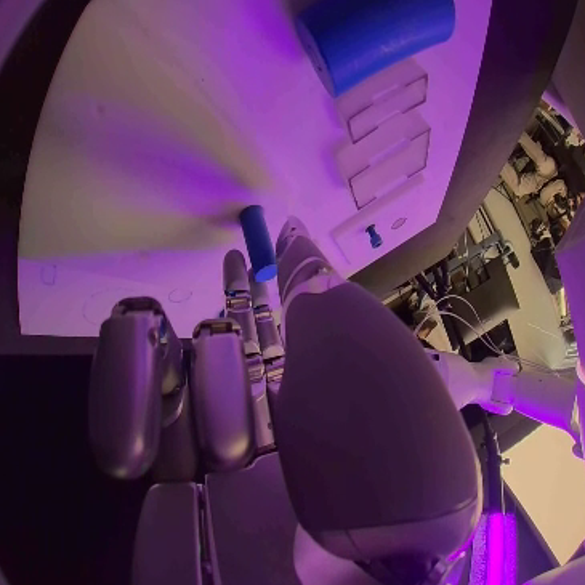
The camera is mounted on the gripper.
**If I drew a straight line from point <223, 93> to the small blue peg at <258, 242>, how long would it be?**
~6.8 centimeters

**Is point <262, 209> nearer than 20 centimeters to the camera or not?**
yes

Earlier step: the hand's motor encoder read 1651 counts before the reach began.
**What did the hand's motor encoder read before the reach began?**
1651 counts

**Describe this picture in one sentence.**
A metallic robot hand reaches over a pale surface under purple light, with blue cylindrical pieces and clear rectangular holders on it, and a cluttered workspace in the background.

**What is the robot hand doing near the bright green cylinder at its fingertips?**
The cylinder is blue, not green; the fingers seem to be grasping it.

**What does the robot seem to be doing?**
It seems to be picking up or placing a blue cylindrical peg.

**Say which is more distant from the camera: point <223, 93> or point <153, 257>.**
point <153, 257>

